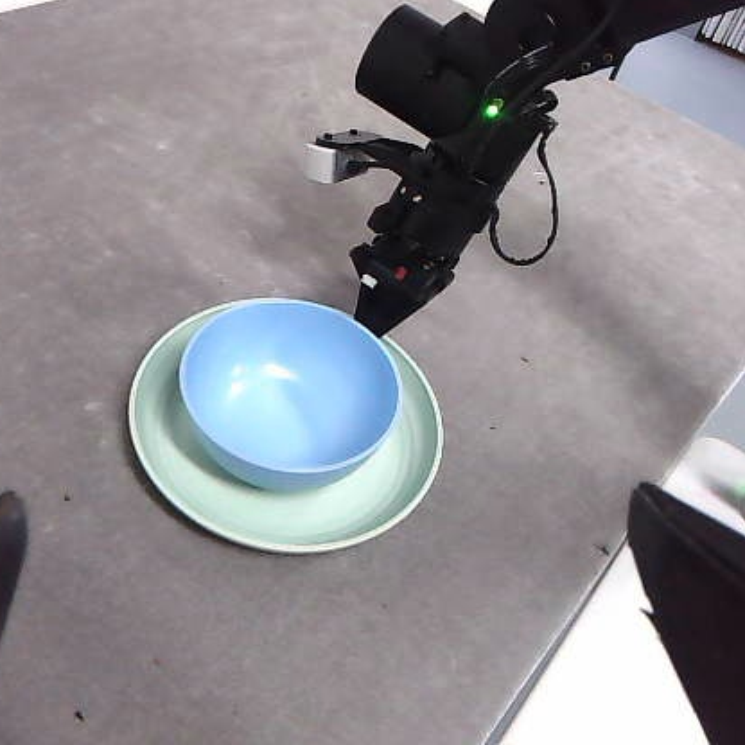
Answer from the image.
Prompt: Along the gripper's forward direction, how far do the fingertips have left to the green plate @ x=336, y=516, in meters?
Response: About 0.309m.

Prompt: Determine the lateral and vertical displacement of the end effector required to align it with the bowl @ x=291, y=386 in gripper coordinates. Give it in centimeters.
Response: The gripper should go 2.8cm left and 16.9cm down.

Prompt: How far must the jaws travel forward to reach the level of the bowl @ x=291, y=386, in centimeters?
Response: Estimated 39.7cm.

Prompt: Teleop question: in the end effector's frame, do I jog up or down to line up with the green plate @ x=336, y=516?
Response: It's down.

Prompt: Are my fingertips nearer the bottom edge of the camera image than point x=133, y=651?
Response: No.

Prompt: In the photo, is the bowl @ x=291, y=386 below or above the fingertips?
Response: The bowl @ x=291, y=386 appears above the fingertips in the photo.

